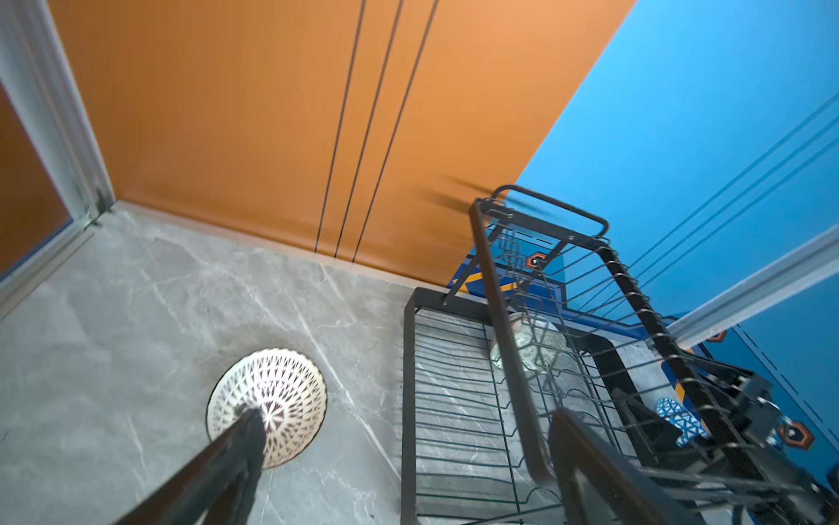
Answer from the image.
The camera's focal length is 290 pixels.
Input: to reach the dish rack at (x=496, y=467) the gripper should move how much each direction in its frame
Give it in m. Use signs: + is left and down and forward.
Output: -0.123, +0.333, +0.176
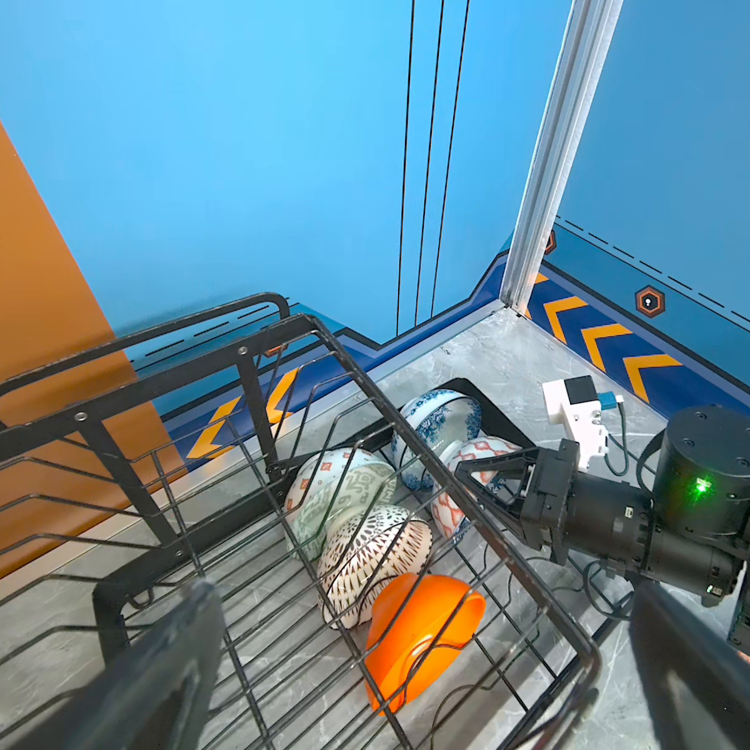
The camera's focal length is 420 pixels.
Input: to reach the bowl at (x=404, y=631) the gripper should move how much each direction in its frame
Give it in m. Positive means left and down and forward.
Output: +0.017, +0.228, +0.144
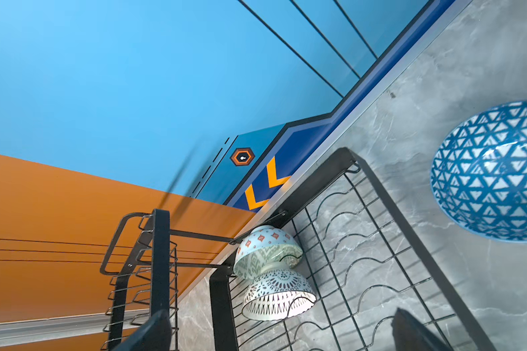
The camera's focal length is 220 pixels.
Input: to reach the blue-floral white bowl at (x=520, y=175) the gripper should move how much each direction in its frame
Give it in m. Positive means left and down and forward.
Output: -0.239, -0.003, +0.140
